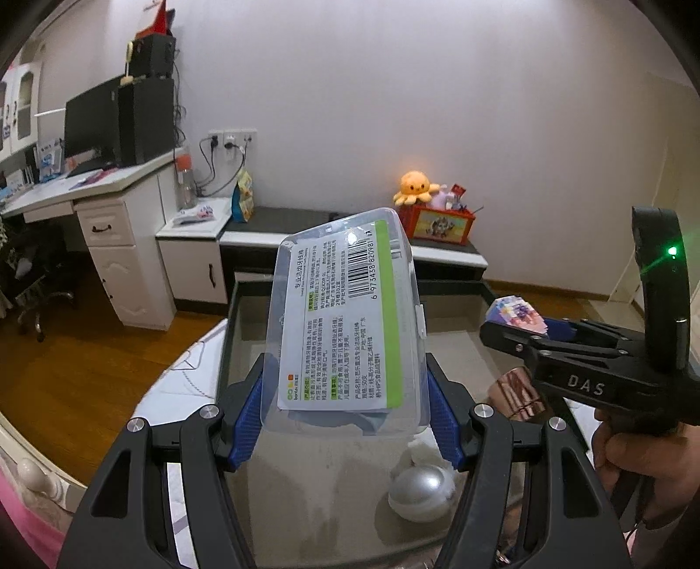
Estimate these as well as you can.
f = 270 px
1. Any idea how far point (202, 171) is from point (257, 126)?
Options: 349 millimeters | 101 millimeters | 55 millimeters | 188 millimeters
349 millimeters
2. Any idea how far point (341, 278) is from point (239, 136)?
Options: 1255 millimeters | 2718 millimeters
1255 millimeters
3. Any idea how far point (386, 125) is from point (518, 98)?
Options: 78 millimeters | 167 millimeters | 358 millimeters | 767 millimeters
767 millimeters
